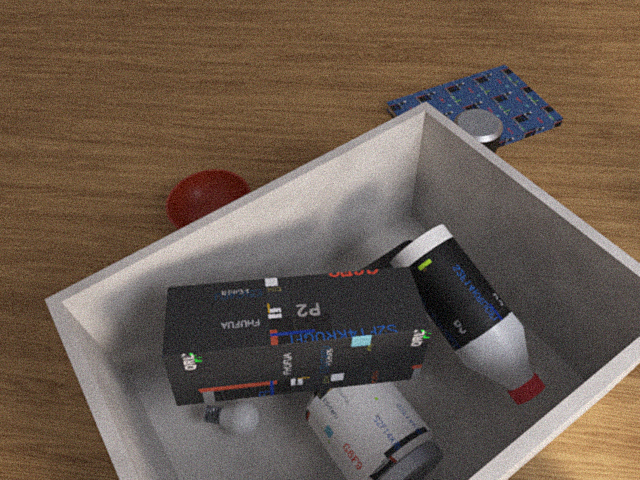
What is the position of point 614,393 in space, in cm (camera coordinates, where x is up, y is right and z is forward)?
(-15.3, 29.3, 52.0)

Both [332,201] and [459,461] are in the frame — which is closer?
[459,461]

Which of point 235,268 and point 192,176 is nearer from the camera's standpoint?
point 235,268

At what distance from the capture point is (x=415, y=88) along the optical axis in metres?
0.821

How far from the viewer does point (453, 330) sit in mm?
463

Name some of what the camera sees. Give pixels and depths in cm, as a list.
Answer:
- box (293, 334): 39.7 cm
- bottle (470, 312): 45.4 cm

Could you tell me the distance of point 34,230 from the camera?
68.5cm

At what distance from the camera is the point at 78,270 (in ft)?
2.108

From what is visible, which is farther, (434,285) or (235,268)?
(235,268)

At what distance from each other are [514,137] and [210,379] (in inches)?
21.41

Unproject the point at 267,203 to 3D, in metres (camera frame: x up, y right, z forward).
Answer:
(0.034, -0.049, 0.483)

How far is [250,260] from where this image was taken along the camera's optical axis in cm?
52.8

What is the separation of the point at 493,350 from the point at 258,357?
0.661 feet

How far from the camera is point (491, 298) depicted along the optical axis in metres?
0.461

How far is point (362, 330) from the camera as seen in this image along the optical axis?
40.2 centimetres

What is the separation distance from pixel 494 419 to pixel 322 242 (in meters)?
0.252

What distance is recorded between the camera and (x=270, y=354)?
0.396m

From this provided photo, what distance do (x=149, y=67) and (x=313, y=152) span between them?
0.358 meters
